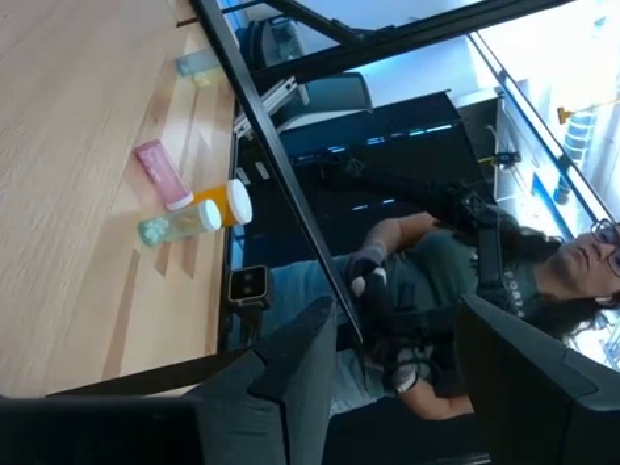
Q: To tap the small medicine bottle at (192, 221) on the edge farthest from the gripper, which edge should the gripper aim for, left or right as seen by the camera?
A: left
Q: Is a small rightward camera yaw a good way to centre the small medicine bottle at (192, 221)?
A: no
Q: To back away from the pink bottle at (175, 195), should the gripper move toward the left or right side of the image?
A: right
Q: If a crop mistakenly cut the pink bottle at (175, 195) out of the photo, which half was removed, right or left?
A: left
